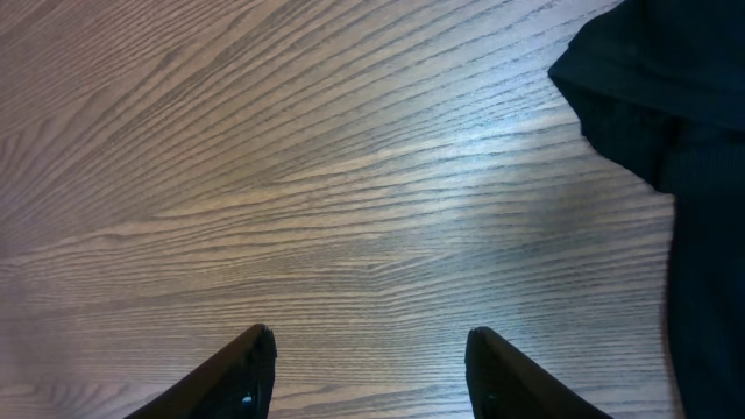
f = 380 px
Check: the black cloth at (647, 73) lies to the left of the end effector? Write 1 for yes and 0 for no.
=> 0
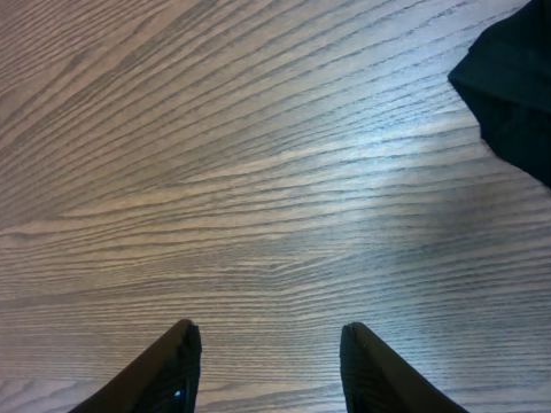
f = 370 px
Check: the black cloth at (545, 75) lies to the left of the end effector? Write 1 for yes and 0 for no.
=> 0
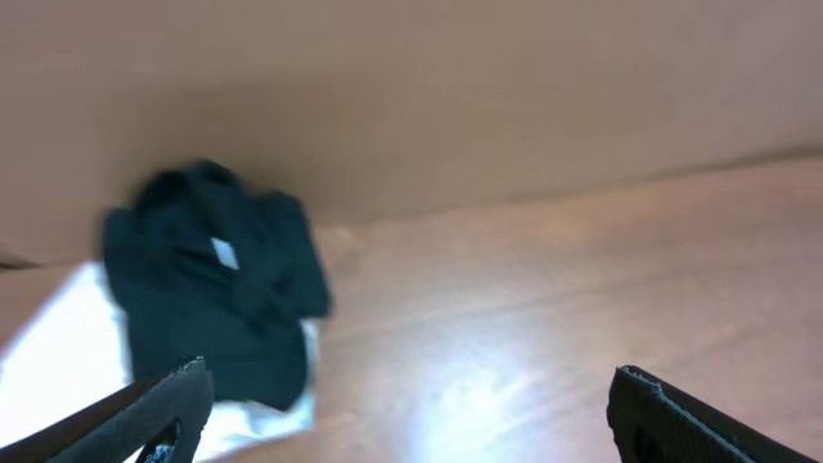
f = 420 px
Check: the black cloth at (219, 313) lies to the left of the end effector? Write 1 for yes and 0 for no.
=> 1
